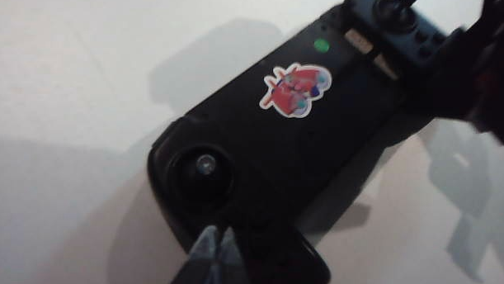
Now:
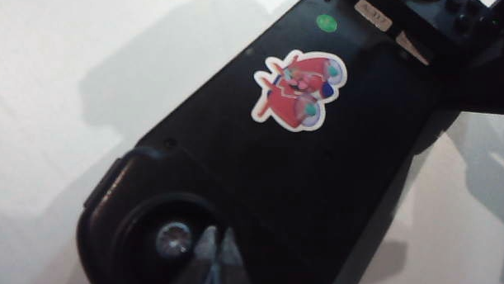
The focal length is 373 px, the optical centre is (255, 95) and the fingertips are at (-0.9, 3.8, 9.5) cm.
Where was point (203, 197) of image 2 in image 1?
[223, 148]
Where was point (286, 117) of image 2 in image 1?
[283, 107]
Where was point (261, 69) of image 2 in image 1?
[269, 75]
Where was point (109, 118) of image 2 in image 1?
[166, 99]
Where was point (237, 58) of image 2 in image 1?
[254, 66]
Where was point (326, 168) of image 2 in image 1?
[306, 142]
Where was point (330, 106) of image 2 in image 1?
[315, 102]
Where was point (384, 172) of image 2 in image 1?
[349, 149]
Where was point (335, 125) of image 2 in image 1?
[317, 116]
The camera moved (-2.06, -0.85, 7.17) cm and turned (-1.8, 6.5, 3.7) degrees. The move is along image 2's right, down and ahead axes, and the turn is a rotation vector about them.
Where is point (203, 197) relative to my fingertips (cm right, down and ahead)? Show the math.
Same point in image 1: (223, 148)
Lens distortion: small
Without the rotation = (223, 148) rotated by (1.8, -6.5, -3.7) degrees = (183, 140)
Shift in y = 140 − 197 = -57 px
Pixels from centre = 140 − 95 = 45 px
Depth = (focal length × move down − pixels from centre × move ahead) / shift = (373 × (-0.85) − 45 × 7.17) / (-57) = (-317.05 − 322.65) / (-57) = -639.7 / (-57) = 11.2 cm
Right of the camera = (x − centre x) × depth / focal length = (203 − 255) × 11.2 / 373 = -1.6 cm
Down from the camera = (y − centre y) × depth / focal length = (197 − 95) × 11.2 / 373 = 3.1 cm
Offset = (right, down, depth) − fingertips = (-1.6, 3.1, 11.2) − (-0.9, 3.8, 9.5) = (-0.7, -0.7, 1.7) cm
If I closed now, would that point be between the fingertips? no
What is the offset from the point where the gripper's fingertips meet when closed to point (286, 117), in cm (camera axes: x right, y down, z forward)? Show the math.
Same point in image 1: (283, 107)
Lens distortion: small
Without the rotation = (283, 107) rotated by (1.8, -6.5, -3.7) degrees = (241, 95)
Shift in x = 241 − 286 = -45 px
Pixels from centre = 241 − 255 = -14 px
Depth = (focal length × move right − pixels from centre × move ahead) / shift = (373 × (-2.06) − (-14) × 7.17) / (-45) = (-768.38 − (-100.38)) / (-45) = -668 / (-45) = 14.8 cm
Right of the camera = (x − centre x) × depth / focal length = (286 − 255) × 14.8 / 373 = 1.2 cm
Down from the camera = (y − centre y) × depth / focal length = (117 − 95) × 14.8 / 373 = 0.9 cm
Offset = (right, down, depth) − fingertips = (1.2, 0.9, 14.8) − (-0.9, 3.8, 9.5) = (2.1, -2.9, 5.3) cm
If I closed now, would that point be between the fingertips? no
